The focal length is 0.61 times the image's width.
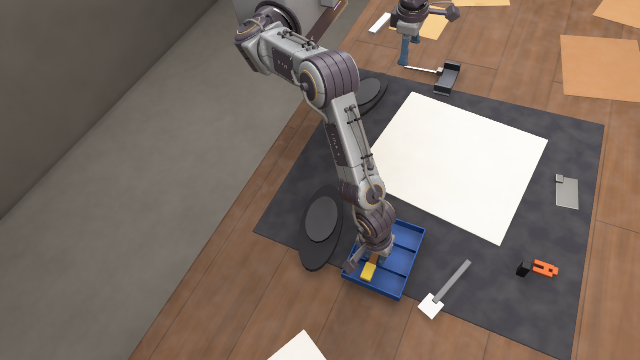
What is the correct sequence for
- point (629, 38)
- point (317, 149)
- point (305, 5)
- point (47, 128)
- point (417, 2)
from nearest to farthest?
point (417, 2)
point (305, 5)
point (317, 149)
point (629, 38)
point (47, 128)

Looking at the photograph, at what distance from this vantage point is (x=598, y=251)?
89.3 centimetres

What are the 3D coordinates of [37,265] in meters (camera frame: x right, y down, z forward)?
(-1.343, 0.407, 1.891)

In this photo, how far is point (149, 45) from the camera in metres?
2.574

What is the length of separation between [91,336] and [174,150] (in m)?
0.993

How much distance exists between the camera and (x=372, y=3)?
1517 mm

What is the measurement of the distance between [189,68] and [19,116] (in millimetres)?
979

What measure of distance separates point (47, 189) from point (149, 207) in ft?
2.082

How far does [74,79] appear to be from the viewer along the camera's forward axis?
2.192 meters

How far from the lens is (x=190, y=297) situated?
0.939m

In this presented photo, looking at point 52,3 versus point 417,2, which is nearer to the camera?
point 417,2

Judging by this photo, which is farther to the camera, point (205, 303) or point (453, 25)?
point (453, 25)

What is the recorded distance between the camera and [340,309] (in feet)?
2.901

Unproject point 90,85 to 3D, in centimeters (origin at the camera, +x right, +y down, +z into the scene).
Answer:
(-132.1, -54.4, 228.9)

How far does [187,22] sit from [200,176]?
1.348 m

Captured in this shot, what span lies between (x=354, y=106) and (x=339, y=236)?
404mm

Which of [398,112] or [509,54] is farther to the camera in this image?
[509,54]

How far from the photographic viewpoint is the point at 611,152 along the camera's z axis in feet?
3.389

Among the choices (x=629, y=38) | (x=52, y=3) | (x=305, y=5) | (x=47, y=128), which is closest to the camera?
(x=305, y=5)

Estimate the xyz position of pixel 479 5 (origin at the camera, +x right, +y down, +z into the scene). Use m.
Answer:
(0.575, -0.629, 1.433)

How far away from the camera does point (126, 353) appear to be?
1.613 meters

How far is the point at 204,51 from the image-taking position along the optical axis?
2.680m

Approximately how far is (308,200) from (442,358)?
18.93 inches
